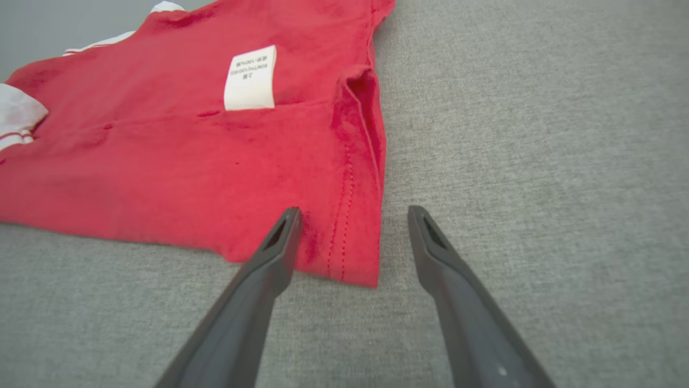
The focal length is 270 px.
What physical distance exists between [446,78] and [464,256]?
100 millimetres

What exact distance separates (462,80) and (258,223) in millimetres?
129

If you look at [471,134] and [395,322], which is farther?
[471,134]

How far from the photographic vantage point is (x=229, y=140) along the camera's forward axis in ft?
0.476

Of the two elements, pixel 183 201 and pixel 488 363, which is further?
pixel 183 201

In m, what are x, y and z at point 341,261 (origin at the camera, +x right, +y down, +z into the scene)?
(-0.001, 0.027, 0.103)

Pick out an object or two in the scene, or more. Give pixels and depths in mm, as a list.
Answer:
- label (251, 77): 134 mm

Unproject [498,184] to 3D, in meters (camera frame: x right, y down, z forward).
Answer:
(0.063, -0.004, 0.108)

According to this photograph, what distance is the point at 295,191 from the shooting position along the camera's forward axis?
0.405ft

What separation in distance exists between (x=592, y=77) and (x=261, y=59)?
16.8 centimetres

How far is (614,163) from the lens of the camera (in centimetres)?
10.4

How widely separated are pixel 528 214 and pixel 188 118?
0.594ft

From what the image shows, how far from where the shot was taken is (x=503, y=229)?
99 mm

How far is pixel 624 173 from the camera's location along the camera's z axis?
0.101m

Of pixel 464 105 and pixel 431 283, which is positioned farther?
pixel 464 105

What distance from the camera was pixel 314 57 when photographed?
0.169 metres

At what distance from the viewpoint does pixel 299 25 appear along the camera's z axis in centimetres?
18.9

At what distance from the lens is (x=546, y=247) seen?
0.094 metres
